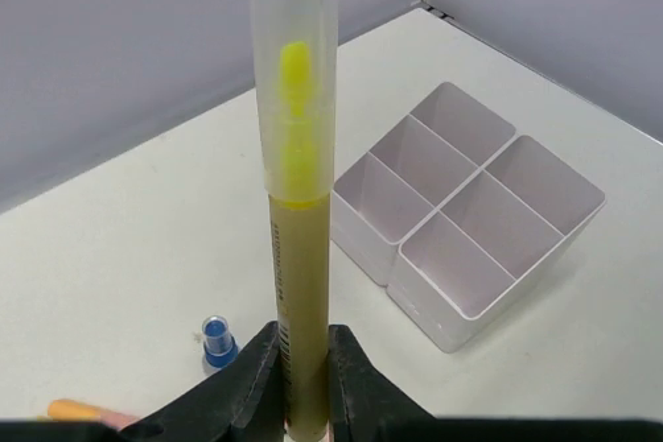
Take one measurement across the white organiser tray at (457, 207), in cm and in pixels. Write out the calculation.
Physical span ≈ 19.0 cm
Opposite edges: (381, 285), (529, 138)
Span in the image = √((529 - 381)² + (285 - 138)²) = 209 px
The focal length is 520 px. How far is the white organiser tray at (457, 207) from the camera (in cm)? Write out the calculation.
Distance from the camera = focal length · physical span / span in the image = 520 · 19.0 / 209 = 47.3 cm
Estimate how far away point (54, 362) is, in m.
0.452
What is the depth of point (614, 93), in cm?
74.1
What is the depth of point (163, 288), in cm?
50.2
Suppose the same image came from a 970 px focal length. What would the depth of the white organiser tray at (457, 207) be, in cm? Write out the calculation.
Distance from the camera = focal length · physical span / span in the image = 970 · 19.0 / 209 = 88.2 cm
